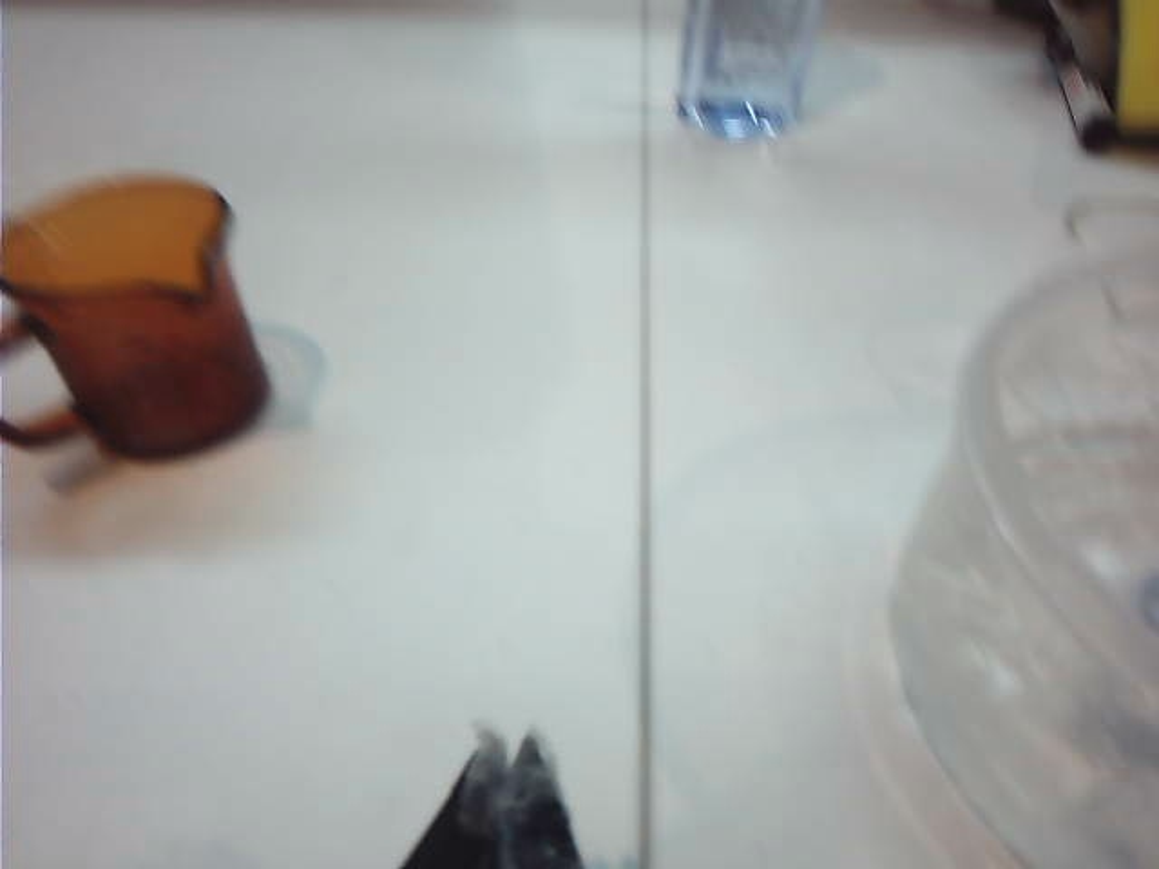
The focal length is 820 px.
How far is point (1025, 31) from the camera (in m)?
0.513
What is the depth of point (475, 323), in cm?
28.5
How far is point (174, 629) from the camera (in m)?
0.196
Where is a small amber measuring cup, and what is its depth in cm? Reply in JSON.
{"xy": [127, 317], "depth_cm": 19.9}
